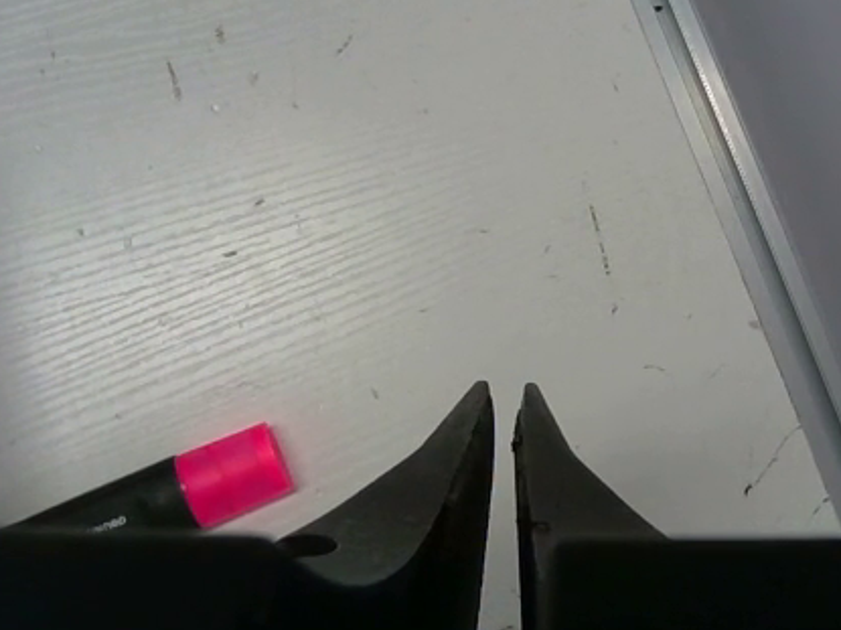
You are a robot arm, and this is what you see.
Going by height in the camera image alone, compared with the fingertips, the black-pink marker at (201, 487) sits lower.
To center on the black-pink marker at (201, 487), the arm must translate left.
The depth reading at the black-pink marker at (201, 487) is 0.265 m.
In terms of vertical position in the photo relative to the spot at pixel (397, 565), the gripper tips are further up.
